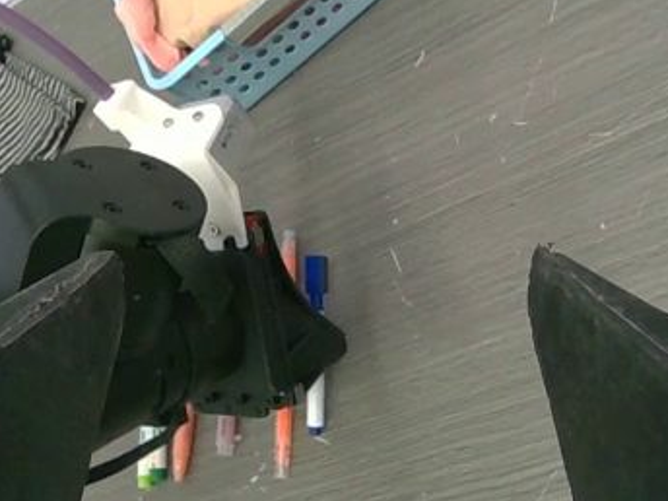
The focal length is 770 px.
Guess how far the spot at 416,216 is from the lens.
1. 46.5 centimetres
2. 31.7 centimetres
1

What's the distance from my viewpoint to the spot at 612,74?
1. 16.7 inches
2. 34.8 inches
1

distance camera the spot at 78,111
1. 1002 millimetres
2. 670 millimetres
2

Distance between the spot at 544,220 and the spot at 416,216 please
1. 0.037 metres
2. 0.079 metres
2

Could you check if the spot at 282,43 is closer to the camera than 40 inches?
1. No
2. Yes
2

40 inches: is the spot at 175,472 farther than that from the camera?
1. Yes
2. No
2

